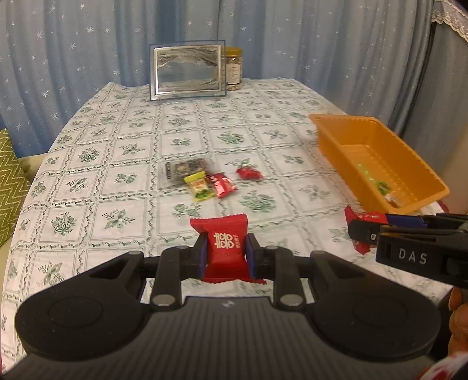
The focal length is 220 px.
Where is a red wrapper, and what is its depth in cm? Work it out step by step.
Position in the image: (222, 184)
Opposite edges: (217, 173), (228, 195)
Size in the image = sqrt((228 - 217)^2 + (195 - 173)^2) = 25 px
Actual size: about 3.8 cm
Distance from the camera = focal length * actual size / size in the image = 220 * 3.8 / 25 = 33.4 cm
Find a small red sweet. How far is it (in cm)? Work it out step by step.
Position in the image: (249, 172)
Opposite edges: (236, 172), (261, 173)
Size in the image = sqrt((261 - 236)^2 + (173 - 172)^2) = 25 px
Actual size: about 4.0 cm
Distance from the camera = focal length * actual size / size in the image = 220 * 4.0 / 25 = 35.2 cm
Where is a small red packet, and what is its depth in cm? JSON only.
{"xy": [223, 244], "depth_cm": 14.2}
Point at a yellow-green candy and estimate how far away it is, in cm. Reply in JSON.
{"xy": [199, 187], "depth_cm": 31.4}
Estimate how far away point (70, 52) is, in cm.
54.8
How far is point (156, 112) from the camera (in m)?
0.518
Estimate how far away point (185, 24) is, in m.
0.594
